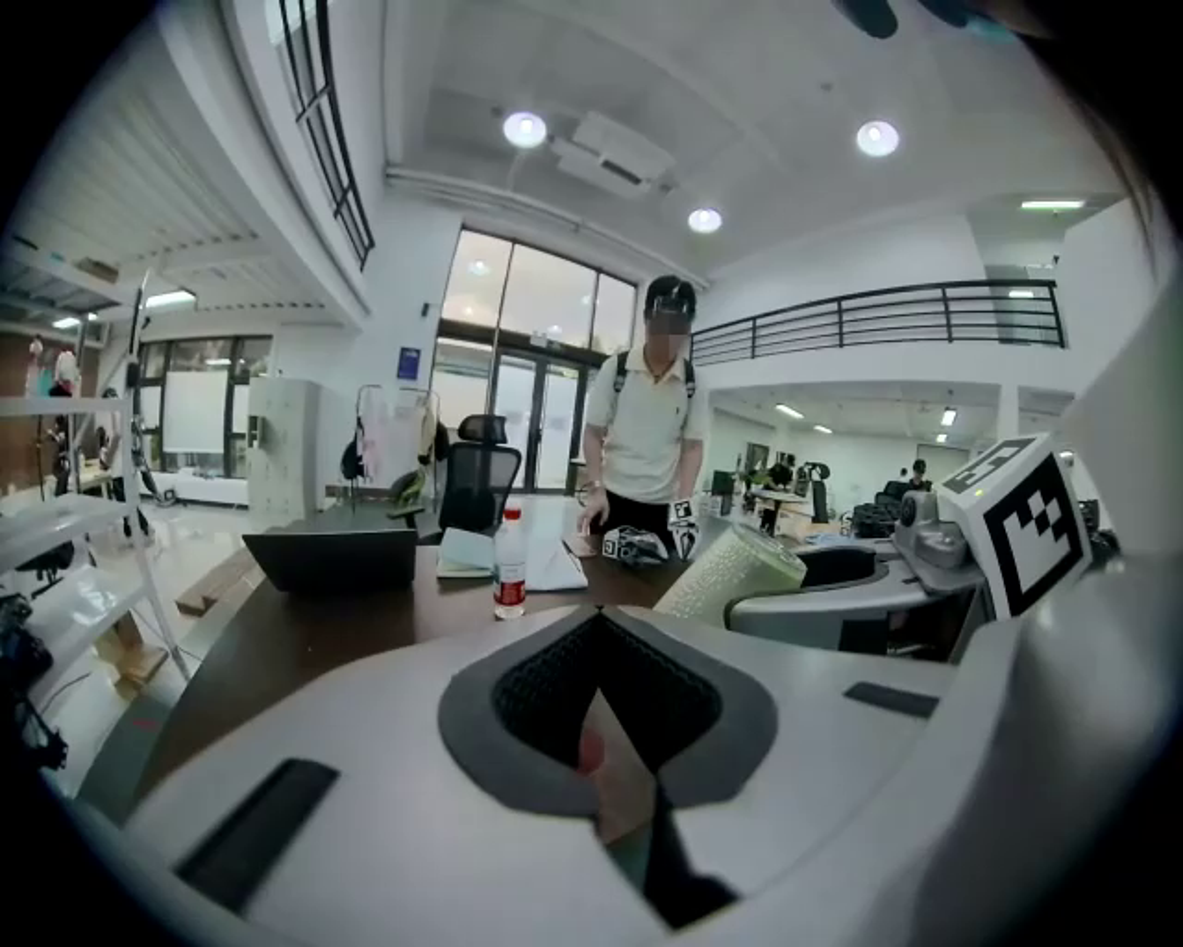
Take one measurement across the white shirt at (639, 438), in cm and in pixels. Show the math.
Actual size ~ 45.7 cm
Opposite edges: (623, 497), (657, 379)
Size in the image = sqrt((657 - 623)**2 + (497 - 379)**2) = 123 px
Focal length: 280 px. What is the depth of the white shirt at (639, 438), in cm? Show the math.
Distance from the camera = focal length * actual size / size in the image = 280 * 45.7 / 123 = 104.0 cm
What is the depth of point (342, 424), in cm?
278.6
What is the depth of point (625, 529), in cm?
80.7
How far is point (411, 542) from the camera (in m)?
0.44
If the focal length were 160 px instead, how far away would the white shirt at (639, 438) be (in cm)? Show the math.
Distance from the camera = focal length * actual size / size in the image = 160 * 45.7 / 123 = 59.4 cm
